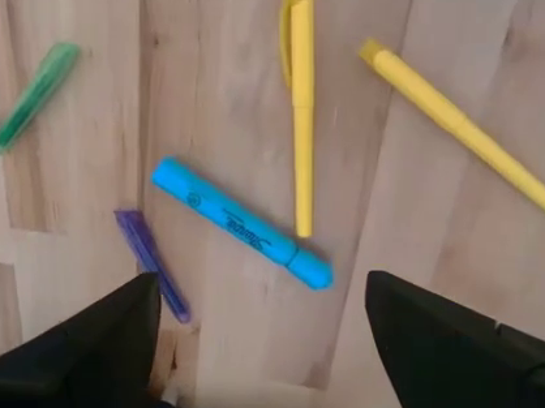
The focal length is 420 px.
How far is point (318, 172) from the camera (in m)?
0.239
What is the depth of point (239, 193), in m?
0.251
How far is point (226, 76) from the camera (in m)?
0.229
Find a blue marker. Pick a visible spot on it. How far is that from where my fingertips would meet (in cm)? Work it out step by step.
Where the fingertips would meet: pixel (268, 294), depth ≈ 11.0 cm
Blue marker: pixel (241, 226), depth ≈ 24.1 cm
Ahead = object depth − fingertip depth = 24.1 − 11.0 = 13.1 cm
Right of the fingertips ≈ -0.3 cm
Down from the fingertips ≈ -1.6 cm
Straight-line distance = √(ahead² + right² + down²) = √(13.1² + (-0.3)² + (-1.6)²) = 13.2 cm
